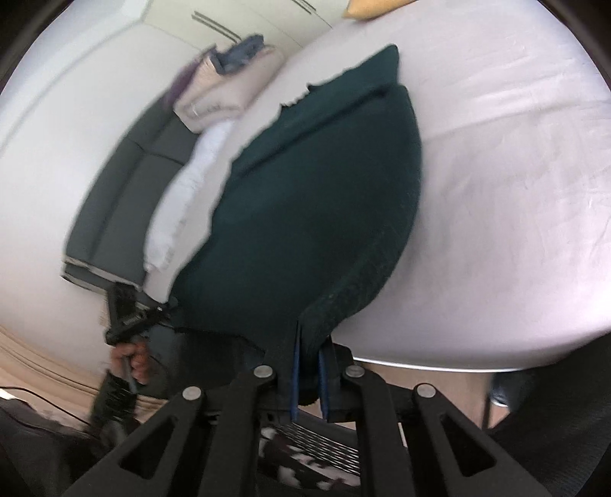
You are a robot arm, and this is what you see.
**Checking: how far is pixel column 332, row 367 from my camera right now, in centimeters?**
8.2 centimeters

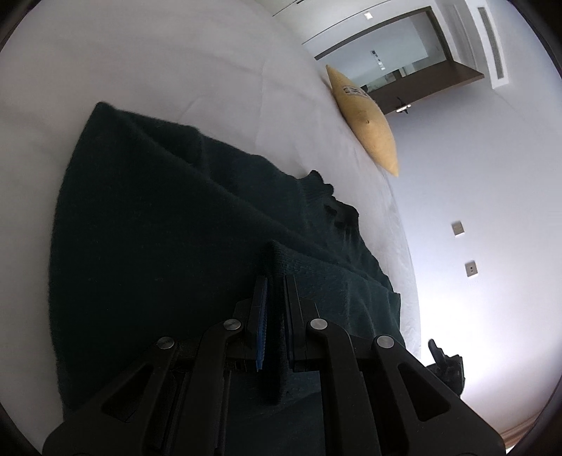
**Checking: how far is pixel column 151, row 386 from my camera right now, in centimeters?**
4.5 centimeters

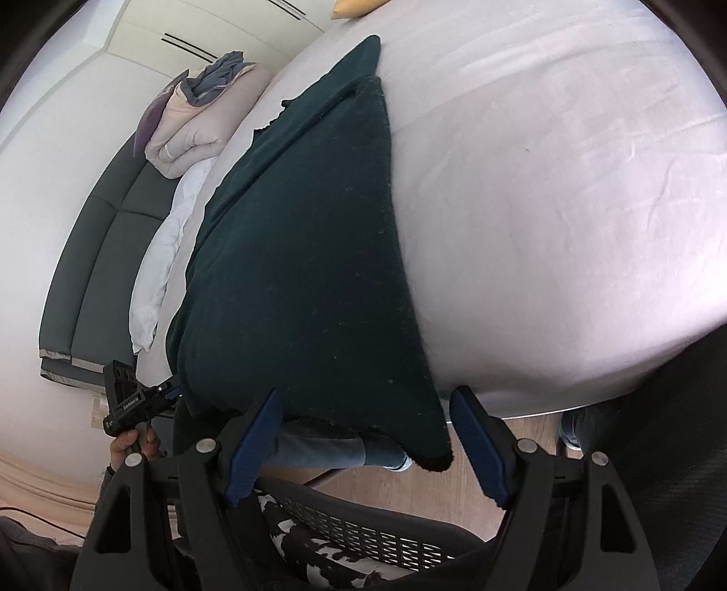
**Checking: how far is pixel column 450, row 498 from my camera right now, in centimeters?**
58.6 centimeters

